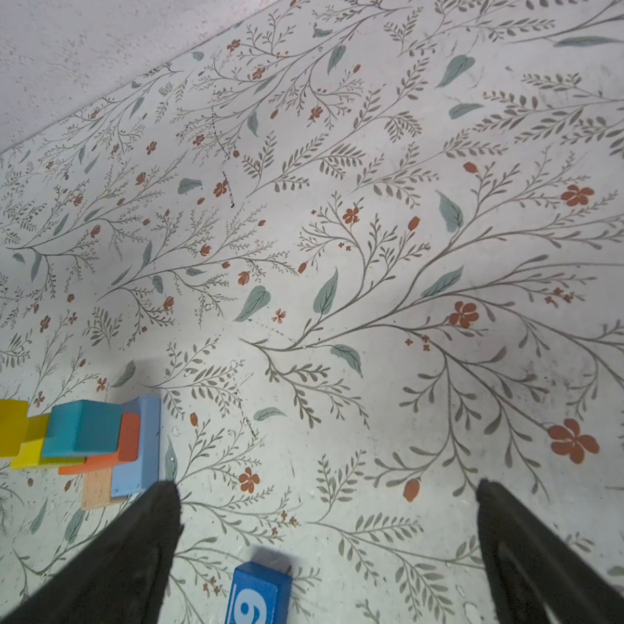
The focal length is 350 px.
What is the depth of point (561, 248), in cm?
19.3
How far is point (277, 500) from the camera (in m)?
0.21
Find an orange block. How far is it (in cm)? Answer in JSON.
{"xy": [125, 453], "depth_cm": 23.5}
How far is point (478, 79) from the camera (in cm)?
25.3
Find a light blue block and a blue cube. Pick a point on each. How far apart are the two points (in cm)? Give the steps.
Light blue block: at (83, 425), depth ≈ 21.4 cm
Blue cube: at (260, 586), depth ≈ 18.3 cm
Gap in the image plane ≈ 13.4 cm
Depth gap = 21.4 − 18.3 = 3.1 cm
Distance = √(gap in the image plane² + depth gap²) = √(13.4² + 3.1²) = 13.8 cm
